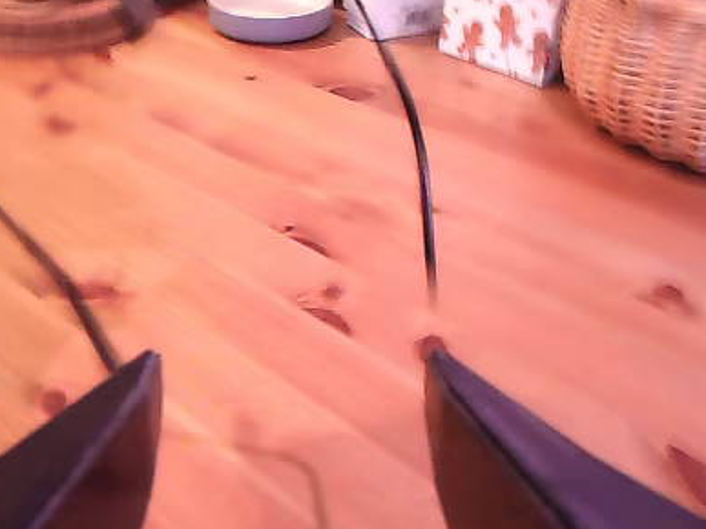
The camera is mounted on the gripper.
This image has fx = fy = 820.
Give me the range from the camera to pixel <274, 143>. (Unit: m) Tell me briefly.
0.614 m from the camera.
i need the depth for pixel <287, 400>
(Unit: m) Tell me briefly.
Pixel <287, 400> sits about 0.397 m away.
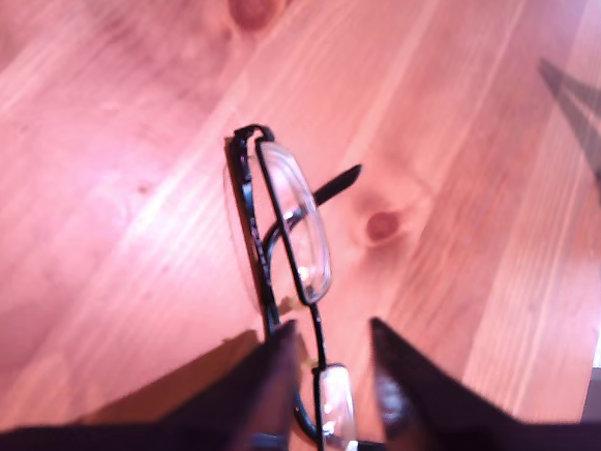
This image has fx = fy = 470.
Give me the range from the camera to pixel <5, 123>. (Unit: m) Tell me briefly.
0.117 m from the camera.
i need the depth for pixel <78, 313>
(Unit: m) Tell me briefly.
Pixel <78, 313> sits about 0.120 m away.
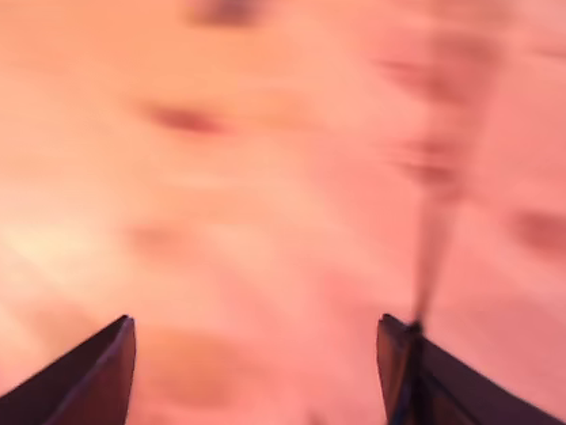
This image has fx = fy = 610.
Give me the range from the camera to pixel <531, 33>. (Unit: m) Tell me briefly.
0.399 m from the camera.
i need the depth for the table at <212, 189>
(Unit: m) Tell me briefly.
The table at <212, 189> sits about 0.326 m away.
